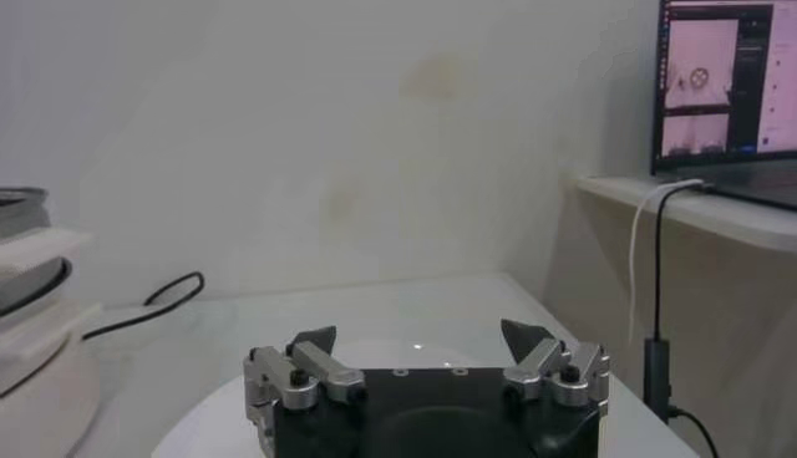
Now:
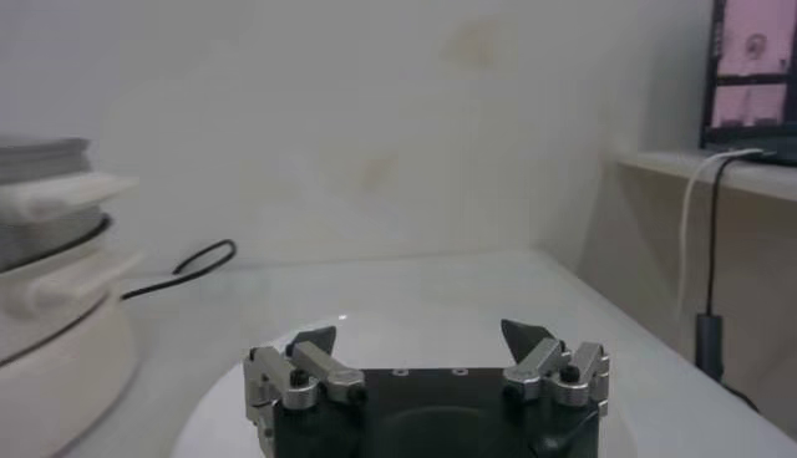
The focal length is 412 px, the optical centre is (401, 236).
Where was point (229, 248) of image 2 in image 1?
[198, 281]
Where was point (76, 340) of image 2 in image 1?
[31, 393]
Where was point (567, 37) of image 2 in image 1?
[524, 71]
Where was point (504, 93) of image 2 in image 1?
[466, 125]
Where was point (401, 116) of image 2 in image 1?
[366, 148]
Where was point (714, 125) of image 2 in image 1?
[663, 153]
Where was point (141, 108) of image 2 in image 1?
[108, 146]
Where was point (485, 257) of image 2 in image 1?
[452, 281]
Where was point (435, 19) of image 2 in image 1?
[396, 55]
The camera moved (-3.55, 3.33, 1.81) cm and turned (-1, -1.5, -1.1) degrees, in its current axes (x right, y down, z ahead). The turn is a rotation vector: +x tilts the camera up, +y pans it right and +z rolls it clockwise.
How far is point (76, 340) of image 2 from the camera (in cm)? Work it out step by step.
In image 1: (31, 393)
Lens distortion: small
Without the rotation = (31, 393) rotated by (1, 1.5, 1.1) degrees = (49, 375)
Parallax in y = 375 - 340 = 35 px
Pixels from centre = 375 - 236 = 139 px
Depth = (focal length · move down - pixels from centre · move ahead) / parallax = (412 · 3.33 - 139 · 1.81) / 35 = (1371.96 - 251.59) / 35 = 1120.37 / 35 = 32.0 cm
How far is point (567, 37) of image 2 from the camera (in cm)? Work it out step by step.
In image 1: (524, 71)
Lens distortion: small
Without the rotation = (524, 71) rotated by (1, 1.5, 1.1) degrees = (540, 64)
Parallax in x = 540 - 567 = -27 px
Pixels from centre = 540 - 401 = 139 px
Depth = (focal length · move right - pixels from centre · move ahead) / parallax = (412 · (-3.55) - 139 · 1.81) / (-27) = (-1462.6 - 251.59) / (-27) = -1714.19 / (-27) = 63.5 cm
